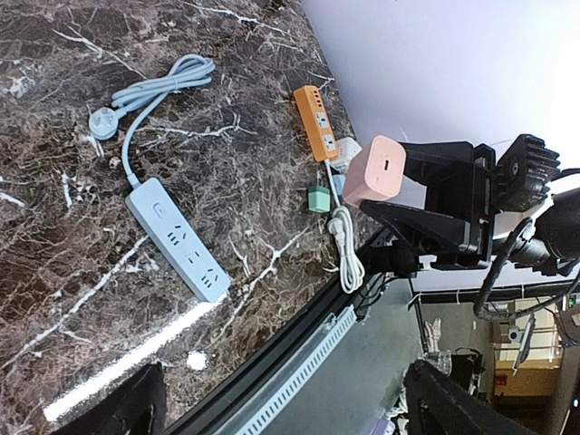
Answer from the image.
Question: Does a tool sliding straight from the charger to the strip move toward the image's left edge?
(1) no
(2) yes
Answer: 2

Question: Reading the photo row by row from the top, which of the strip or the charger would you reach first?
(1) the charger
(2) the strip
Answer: 1

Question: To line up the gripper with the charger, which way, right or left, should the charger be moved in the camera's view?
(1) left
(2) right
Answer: 1

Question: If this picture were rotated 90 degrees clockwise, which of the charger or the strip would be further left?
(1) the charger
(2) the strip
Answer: 2

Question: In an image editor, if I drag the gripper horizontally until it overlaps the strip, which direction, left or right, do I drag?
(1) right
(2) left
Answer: 2

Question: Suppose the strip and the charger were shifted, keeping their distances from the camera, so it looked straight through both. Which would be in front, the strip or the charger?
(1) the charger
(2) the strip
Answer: 1

